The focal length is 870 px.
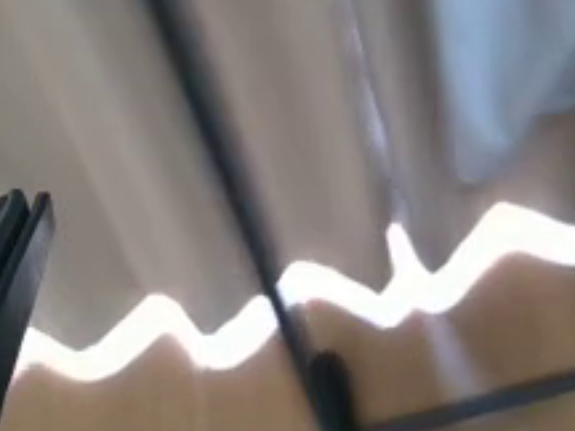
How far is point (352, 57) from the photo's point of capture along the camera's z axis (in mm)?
729

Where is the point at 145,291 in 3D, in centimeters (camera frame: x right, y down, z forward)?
(-15.4, 8.2, 93.6)

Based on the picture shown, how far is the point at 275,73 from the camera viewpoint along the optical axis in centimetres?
73.8

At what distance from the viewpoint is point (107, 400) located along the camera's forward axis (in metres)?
1.02

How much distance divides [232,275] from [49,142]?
0.845ft

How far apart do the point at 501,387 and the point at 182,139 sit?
429mm

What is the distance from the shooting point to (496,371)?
3.039 ft

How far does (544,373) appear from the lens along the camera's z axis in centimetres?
91.2

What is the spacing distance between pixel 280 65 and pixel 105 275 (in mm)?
318

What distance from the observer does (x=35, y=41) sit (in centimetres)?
69.1

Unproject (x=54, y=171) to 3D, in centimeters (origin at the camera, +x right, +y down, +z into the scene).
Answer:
(-21.1, -4.0, 78.9)

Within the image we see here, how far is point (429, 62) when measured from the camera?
747 mm

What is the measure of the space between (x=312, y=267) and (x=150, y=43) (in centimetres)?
31.9

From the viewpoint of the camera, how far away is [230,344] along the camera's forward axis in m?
1.01

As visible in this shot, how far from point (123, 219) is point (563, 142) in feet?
1.44

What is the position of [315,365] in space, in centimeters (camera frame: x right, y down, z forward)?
(3.0, 16.5, 94.8)

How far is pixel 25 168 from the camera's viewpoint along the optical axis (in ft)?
2.58
